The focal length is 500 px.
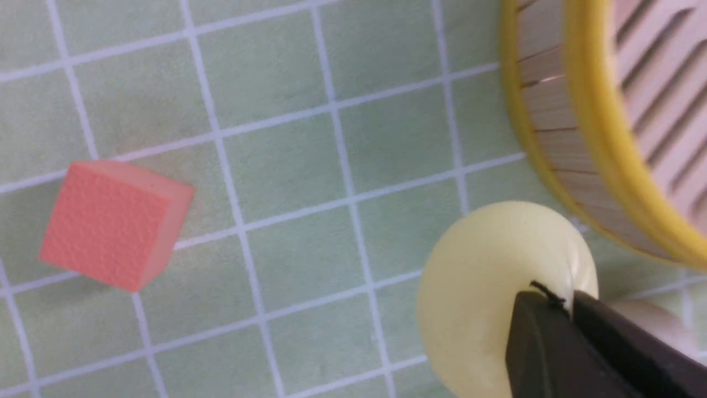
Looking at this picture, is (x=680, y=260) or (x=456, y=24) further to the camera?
(x=456, y=24)

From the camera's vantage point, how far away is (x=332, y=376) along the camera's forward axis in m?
0.22

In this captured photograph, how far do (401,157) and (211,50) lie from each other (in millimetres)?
87

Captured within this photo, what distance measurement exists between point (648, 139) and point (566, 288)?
0.389ft

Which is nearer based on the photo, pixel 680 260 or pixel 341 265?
pixel 680 260

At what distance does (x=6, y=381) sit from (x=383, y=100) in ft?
0.64

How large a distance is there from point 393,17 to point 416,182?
67 millimetres

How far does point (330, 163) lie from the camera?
0.21 metres

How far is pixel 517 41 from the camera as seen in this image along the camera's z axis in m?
0.19

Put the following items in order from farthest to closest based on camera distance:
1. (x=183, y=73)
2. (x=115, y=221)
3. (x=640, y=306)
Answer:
(x=640, y=306), (x=183, y=73), (x=115, y=221)

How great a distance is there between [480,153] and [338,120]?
62 millimetres

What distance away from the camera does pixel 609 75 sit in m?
0.15

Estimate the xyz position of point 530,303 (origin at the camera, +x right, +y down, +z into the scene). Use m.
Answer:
(0.037, 0.021, 0.106)

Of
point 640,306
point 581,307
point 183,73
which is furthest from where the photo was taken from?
point 640,306

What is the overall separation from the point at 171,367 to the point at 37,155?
0.10 meters

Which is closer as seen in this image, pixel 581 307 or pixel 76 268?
pixel 581 307

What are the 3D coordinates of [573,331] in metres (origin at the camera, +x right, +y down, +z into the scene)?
(0.041, 0.024, 0.094)

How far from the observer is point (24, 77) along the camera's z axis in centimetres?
19.2

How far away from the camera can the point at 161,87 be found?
0.20 meters

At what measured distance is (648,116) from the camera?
19.3 centimetres

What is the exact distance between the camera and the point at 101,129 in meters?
0.20

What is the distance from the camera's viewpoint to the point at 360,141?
0.21m

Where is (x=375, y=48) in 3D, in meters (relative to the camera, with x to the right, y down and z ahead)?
(0.008, -0.063, 0.201)
